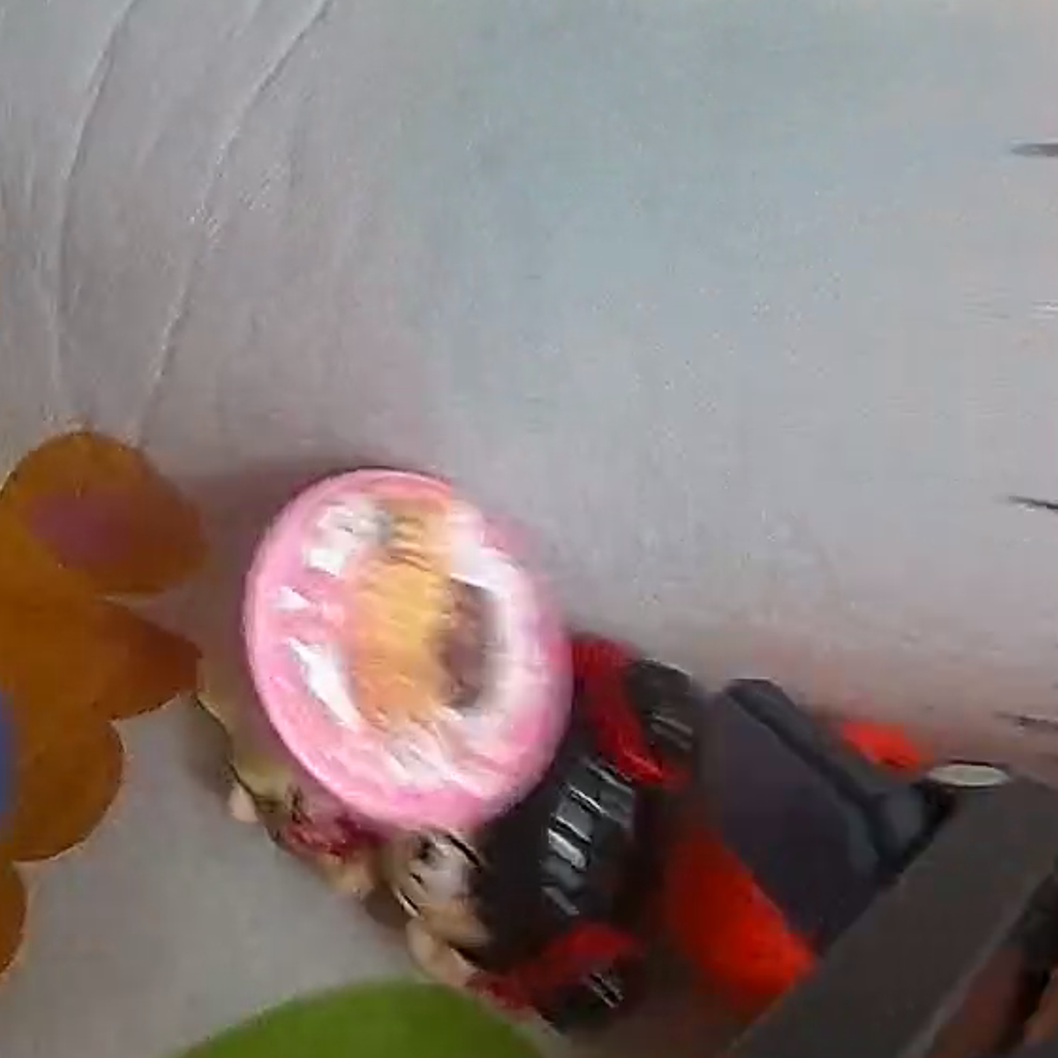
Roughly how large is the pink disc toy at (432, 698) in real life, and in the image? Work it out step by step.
Actual size ~ 6.0 cm
Endpoints: (300, 495), (505, 809)
Size in pixels = sqrt((505 - 300)**2 + (809 - 495)**2) = 375 px
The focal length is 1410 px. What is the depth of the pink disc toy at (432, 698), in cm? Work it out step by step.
Depth = focal length * actual size / size in pixels = 1410 * 6.0 / 375 = 22.6 cm
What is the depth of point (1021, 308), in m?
0.161
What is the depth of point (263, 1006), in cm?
25.8
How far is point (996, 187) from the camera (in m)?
0.157
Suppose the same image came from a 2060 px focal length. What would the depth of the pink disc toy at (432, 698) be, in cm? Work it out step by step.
Depth = focal length * actual size / size in pixels = 2060 * 6.0 / 375 = 33.0 cm
